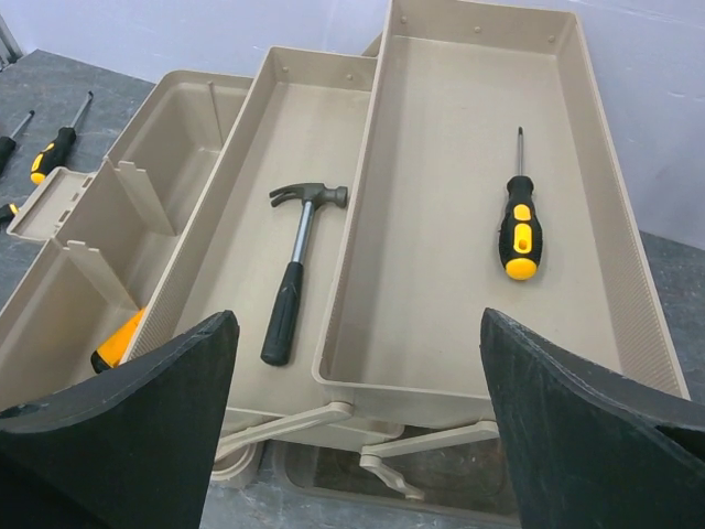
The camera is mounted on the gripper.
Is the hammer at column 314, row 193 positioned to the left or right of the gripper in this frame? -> Left
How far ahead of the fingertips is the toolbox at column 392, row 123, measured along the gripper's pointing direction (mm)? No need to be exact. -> Around 242 millimeters
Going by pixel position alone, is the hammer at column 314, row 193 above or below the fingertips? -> Above
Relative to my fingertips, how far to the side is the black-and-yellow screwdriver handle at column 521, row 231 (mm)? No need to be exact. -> Right: 97 millimeters
